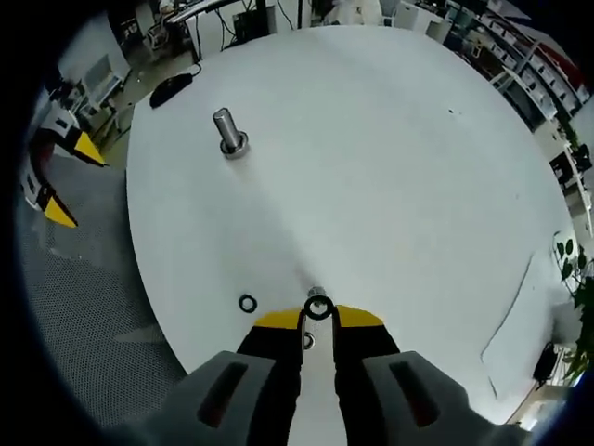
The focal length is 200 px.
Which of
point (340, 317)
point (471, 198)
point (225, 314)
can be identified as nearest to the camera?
point (340, 317)

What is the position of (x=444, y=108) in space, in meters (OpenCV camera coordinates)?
(0.266, -0.227, 0.276)

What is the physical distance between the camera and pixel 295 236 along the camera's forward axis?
0.649 feet

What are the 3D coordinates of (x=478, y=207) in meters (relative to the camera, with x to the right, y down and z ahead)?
(0.250, -0.021, 0.214)

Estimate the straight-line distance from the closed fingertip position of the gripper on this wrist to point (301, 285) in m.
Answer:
0.060

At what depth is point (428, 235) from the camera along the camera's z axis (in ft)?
0.658

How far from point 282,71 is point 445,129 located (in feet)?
1.027

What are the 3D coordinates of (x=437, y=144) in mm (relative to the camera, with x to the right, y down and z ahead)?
(197, -121, 242)

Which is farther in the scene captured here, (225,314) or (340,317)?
(225,314)

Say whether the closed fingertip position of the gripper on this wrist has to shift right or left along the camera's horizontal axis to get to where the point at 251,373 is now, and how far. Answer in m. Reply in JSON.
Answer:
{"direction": "left", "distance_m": 0.031}

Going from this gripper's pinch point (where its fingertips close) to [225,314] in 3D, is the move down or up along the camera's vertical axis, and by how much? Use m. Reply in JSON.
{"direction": "down", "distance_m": 0.040}

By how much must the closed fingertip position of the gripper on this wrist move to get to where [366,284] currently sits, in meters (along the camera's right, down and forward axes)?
(0.044, 0.008, 0.057)

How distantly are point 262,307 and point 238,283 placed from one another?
0.034m

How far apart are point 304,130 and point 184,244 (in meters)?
0.207

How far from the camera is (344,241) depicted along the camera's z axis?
0.197 meters

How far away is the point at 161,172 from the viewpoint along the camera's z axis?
0.220m

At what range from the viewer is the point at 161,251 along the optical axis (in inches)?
7.40

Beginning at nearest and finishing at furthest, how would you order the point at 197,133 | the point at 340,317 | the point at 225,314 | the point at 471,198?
1. the point at 340,317
2. the point at 225,314
3. the point at 471,198
4. the point at 197,133

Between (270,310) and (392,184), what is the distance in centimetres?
19.4

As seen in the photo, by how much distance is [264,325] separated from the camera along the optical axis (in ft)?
0.268

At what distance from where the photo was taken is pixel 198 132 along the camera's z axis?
240 millimetres

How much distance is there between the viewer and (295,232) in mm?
199

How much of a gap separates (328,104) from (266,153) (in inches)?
4.92

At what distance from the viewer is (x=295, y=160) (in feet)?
0.734

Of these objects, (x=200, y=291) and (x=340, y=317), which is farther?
(x=200, y=291)

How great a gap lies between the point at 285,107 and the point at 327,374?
0.344m

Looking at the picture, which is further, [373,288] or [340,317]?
[373,288]
